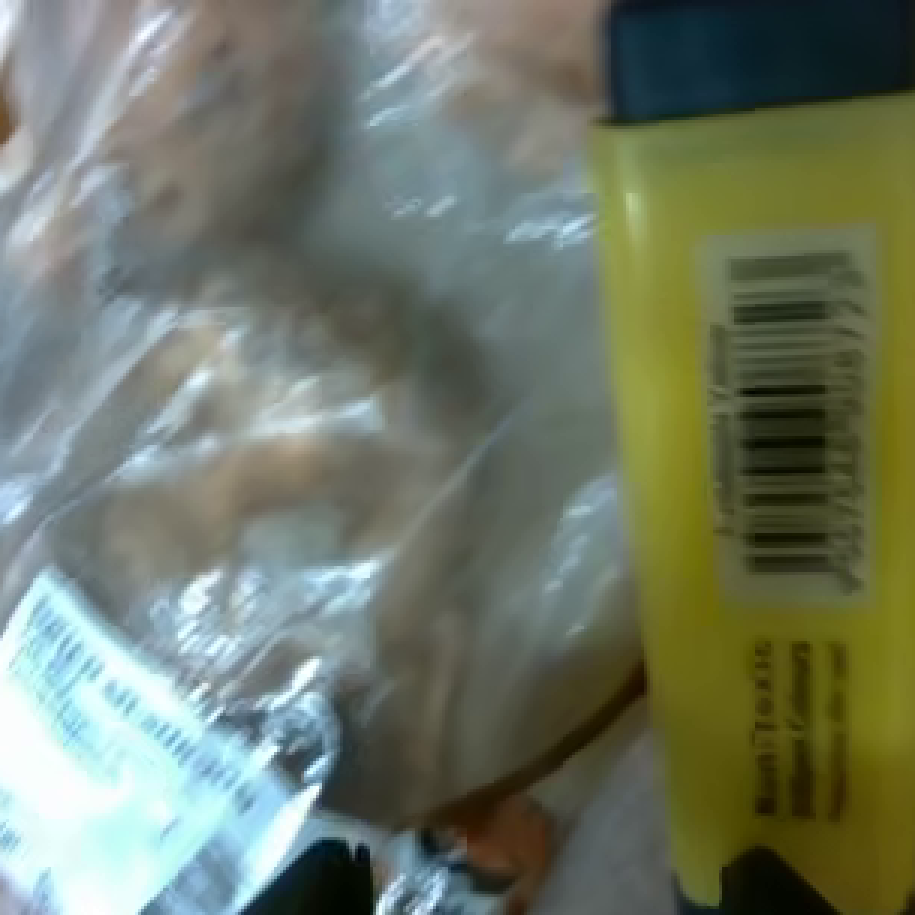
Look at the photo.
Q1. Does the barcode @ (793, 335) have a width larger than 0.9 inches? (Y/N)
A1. N.

